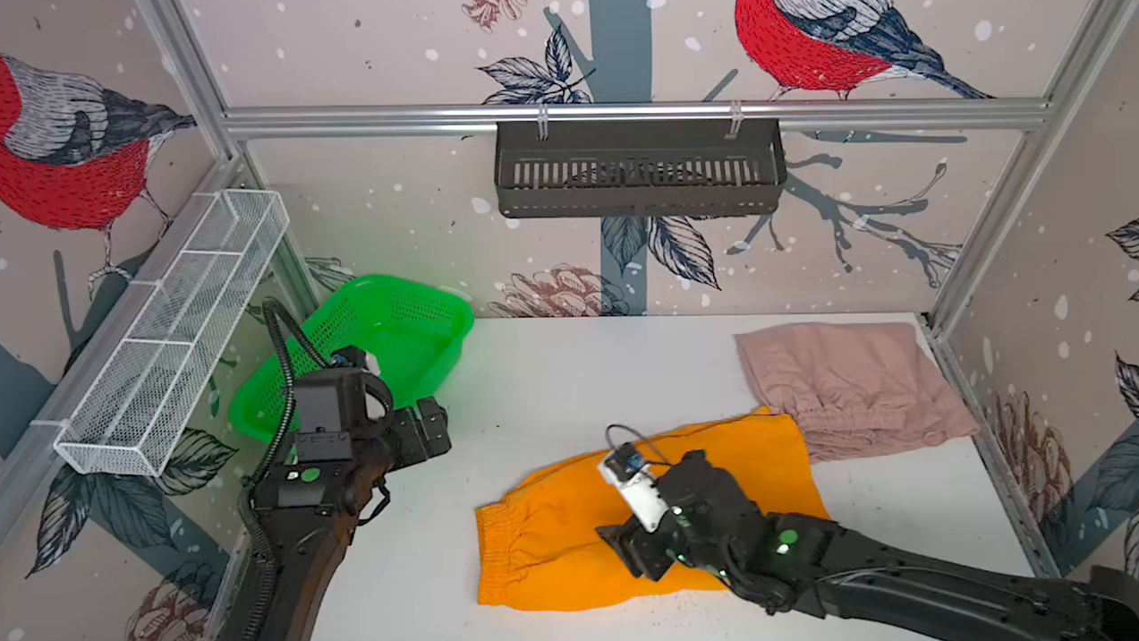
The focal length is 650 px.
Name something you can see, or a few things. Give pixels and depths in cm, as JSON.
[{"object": "aluminium horizontal frame bar", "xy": [1009, 115], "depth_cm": 93.9}]
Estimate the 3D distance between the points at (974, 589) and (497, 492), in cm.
65.9
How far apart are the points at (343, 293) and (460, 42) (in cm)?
50.0
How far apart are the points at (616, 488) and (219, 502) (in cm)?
65.1
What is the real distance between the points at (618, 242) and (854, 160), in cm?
40.1
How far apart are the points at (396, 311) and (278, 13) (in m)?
0.49
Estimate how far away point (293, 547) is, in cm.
50.3
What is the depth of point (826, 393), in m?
1.08
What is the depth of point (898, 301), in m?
1.22
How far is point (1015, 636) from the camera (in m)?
0.45
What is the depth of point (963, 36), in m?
0.88
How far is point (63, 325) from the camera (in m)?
0.70
